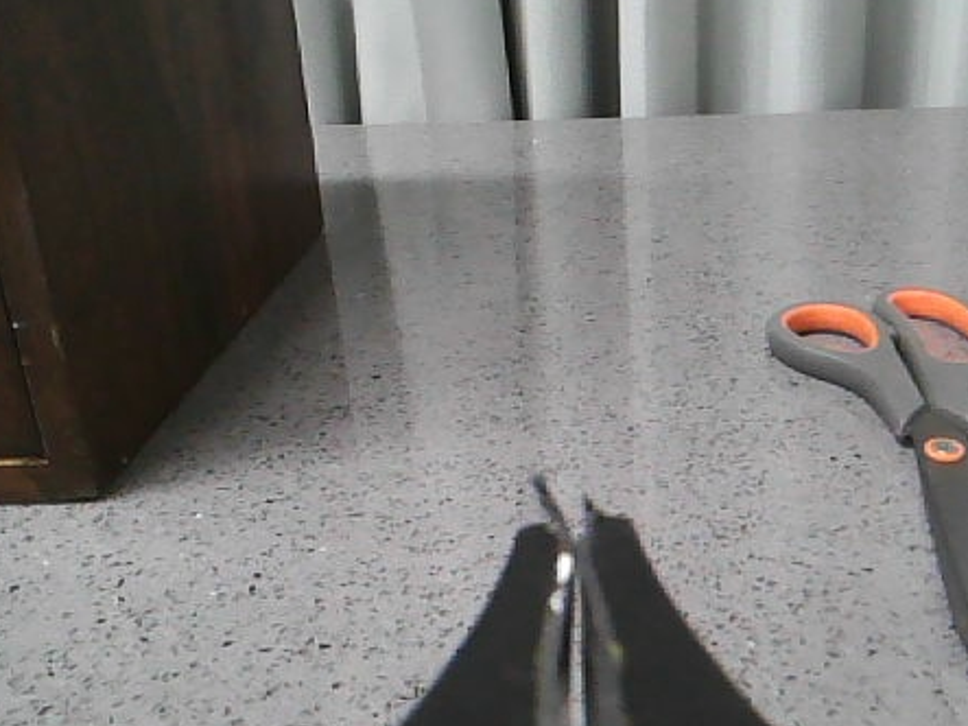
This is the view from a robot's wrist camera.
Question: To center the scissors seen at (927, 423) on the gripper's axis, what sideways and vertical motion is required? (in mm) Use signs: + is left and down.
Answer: -107, 73

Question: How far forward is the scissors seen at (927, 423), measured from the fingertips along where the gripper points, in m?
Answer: 0.186

